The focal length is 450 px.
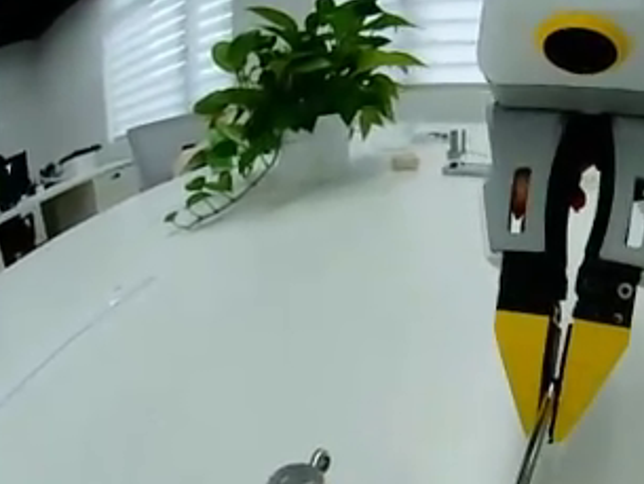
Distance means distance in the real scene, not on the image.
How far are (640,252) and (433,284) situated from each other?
10.15 inches

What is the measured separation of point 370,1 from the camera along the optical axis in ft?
2.335

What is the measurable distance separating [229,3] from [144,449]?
3167 millimetres

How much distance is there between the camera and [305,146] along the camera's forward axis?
76.9cm

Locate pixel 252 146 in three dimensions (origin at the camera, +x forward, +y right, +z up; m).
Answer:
(0.723, -0.121, 0.154)

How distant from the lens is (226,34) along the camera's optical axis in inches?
112.59

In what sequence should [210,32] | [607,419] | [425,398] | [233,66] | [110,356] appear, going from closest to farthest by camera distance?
[607,419]
[425,398]
[110,356]
[233,66]
[210,32]

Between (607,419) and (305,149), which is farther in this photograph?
(305,149)

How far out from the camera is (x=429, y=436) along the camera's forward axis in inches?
8.24

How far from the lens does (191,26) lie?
3011 mm

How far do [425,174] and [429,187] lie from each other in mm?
116

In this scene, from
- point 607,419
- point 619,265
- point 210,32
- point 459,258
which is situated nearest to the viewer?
point 619,265

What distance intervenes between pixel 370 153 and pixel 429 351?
0.922 metres

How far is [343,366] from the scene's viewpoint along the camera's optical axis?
28.3 centimetres

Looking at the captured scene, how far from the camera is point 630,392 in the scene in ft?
0.663

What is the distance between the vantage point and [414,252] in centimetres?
45.4

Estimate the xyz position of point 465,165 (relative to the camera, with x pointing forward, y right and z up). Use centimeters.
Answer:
(82.8, 26.7, 15.1)

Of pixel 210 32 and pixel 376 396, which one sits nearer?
pixel 376 396

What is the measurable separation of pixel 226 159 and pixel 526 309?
0.676 metres

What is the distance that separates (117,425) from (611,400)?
316 mm

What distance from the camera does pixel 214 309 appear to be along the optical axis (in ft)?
1.323

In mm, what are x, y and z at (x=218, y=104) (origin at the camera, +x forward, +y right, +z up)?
(762, -197, 241)

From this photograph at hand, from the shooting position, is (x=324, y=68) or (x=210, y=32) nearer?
(x=324, y=68)
